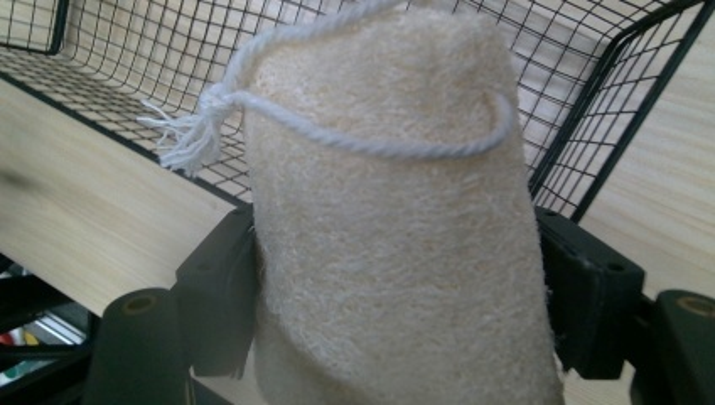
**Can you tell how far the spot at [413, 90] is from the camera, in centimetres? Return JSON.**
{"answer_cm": 6.3}

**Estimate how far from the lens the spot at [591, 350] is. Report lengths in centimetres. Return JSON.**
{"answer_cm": 7.0}

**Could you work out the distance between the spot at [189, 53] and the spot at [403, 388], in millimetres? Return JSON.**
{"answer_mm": 271}

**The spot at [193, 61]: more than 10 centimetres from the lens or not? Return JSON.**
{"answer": true}

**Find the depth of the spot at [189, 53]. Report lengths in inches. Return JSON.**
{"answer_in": 10.2}

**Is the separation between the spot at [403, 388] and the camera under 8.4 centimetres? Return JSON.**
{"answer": true}

